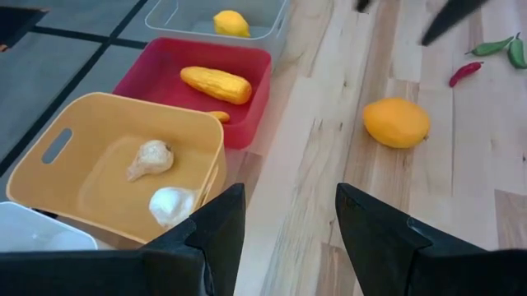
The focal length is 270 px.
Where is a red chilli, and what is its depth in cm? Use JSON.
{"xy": [469, 69], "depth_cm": 37.7}
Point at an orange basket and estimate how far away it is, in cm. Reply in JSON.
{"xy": [76, 186], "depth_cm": 33.3}
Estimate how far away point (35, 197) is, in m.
0.285
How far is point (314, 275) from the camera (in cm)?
27.3
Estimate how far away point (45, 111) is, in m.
1.562
